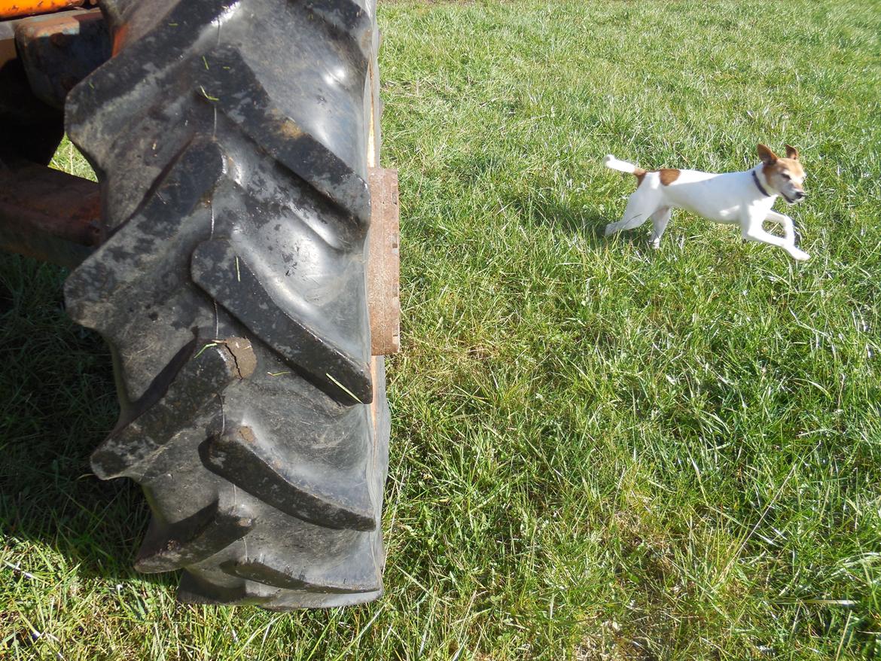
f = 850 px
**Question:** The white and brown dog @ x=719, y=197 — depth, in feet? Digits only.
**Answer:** 6.9

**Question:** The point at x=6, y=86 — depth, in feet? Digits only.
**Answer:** 4.0

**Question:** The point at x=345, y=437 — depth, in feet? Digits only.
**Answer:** 3.5

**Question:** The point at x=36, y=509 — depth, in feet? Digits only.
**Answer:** 4.8

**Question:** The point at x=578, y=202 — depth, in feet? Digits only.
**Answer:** 7.6

